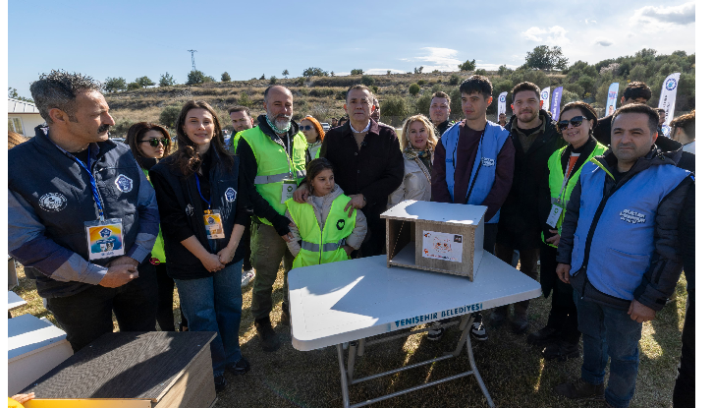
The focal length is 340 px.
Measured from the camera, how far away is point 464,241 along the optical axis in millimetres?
2220

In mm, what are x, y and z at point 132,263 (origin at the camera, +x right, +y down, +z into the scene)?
(-1513, 403, 2280)

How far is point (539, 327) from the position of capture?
3.76 metres

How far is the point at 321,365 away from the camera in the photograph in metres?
3.26

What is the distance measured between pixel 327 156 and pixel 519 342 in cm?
273

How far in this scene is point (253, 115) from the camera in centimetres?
3338

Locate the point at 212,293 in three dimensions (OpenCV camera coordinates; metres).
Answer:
(-1.20, 0.74, 2.82)

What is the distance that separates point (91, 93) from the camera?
6.82 feet

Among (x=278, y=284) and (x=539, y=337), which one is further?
(x=278, y=284)

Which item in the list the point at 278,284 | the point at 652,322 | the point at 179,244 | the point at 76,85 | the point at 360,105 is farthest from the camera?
the point at 278,284

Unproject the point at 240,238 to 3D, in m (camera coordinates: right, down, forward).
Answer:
(-0.99, 0.29, 2.87)

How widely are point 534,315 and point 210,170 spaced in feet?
12.7

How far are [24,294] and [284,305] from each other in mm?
4159

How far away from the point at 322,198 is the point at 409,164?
113 centimetres

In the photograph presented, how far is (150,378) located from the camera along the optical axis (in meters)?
1.89

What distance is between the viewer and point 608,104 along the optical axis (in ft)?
38.4

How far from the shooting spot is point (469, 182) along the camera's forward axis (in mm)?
3143

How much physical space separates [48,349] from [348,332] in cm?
202

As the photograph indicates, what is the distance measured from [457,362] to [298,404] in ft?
4.88

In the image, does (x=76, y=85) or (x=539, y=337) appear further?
(x=539, y=337)

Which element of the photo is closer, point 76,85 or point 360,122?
point 76,85

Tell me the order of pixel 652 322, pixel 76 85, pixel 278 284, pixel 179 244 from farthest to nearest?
pixel 278 284, pixel 652 322, pixel 179 244, pixel 76 85

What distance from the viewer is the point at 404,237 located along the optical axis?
2.88m
